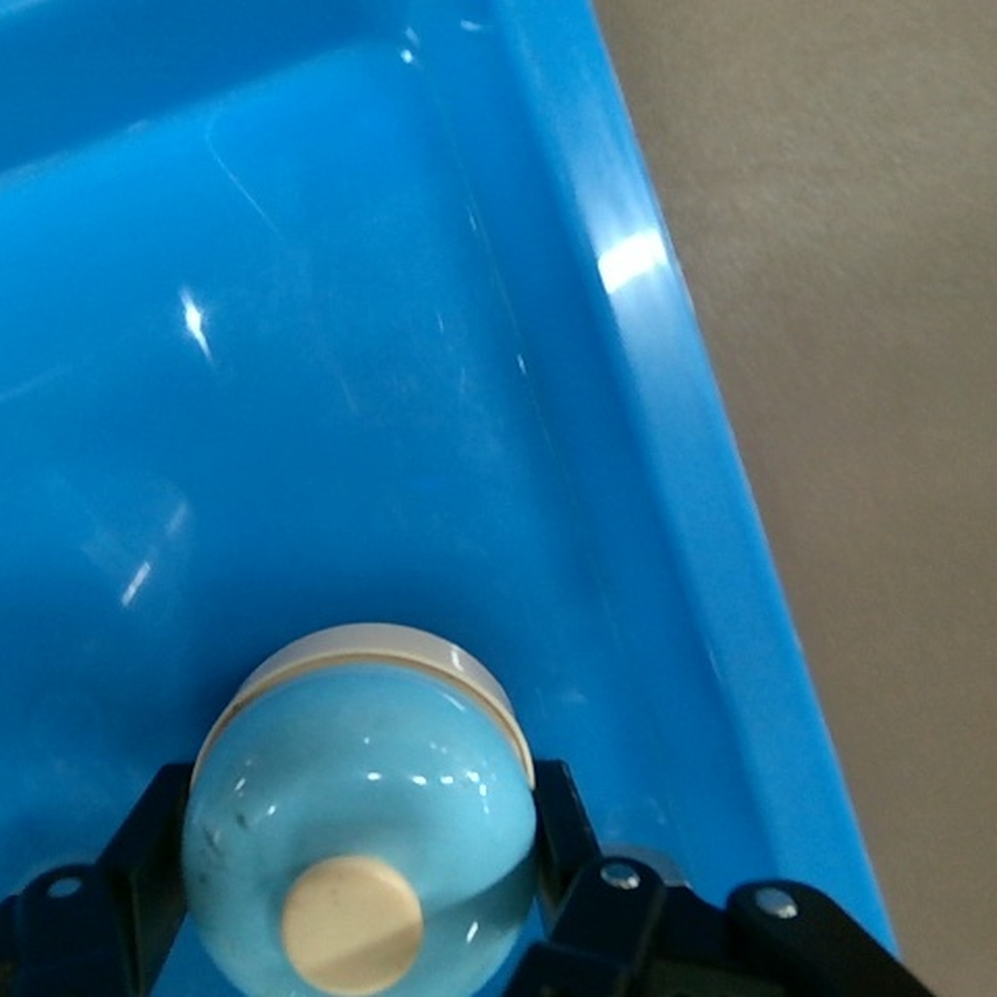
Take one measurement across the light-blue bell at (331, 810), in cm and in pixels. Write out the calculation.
Actual span ≈ 5.3 cm
Edge pixels: (187, 810), (534, 810)
Apparent span = 534 - 187 = 347 px
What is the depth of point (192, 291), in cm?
15.8
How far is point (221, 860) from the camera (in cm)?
11.5
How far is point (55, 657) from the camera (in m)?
0.17
